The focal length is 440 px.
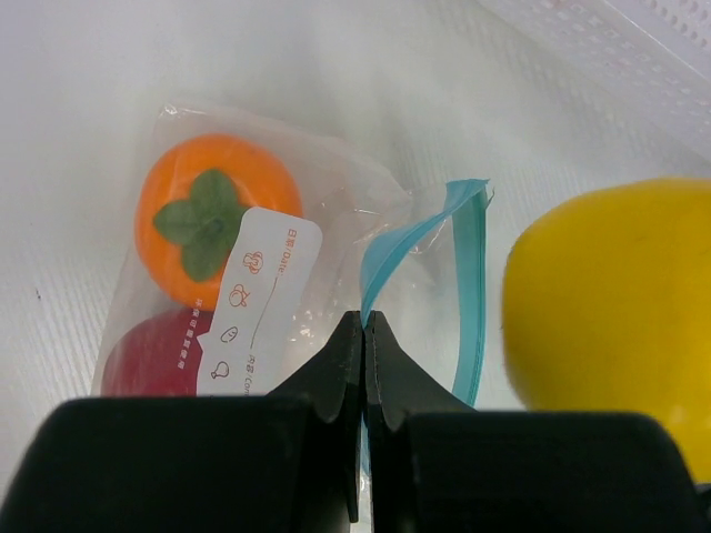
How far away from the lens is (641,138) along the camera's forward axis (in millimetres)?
296

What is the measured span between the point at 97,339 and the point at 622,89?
345mm

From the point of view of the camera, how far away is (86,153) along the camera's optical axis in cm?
23.4

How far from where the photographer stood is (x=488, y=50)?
270 millimetres

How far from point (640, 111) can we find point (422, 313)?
0.645 ft

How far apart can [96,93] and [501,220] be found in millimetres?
249

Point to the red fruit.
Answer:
(150, 355)

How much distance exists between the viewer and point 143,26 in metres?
0.233

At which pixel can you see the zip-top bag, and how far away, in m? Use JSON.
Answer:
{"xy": [322, 210], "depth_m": 0.260}

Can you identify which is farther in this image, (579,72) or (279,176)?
(579,72)

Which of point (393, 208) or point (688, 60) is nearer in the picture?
point (688, 60)

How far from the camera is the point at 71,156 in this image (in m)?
0.233

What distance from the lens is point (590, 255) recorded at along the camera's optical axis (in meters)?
0.102

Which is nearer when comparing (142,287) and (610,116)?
(142,287)

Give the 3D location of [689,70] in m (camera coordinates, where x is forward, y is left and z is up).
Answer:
(0.187, -0.143, 0.086)

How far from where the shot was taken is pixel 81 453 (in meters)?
0.032

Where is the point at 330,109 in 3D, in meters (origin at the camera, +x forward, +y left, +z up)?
(0.256, 0.018, 0.093)

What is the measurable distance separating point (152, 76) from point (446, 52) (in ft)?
0.562

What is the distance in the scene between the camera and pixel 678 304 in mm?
90
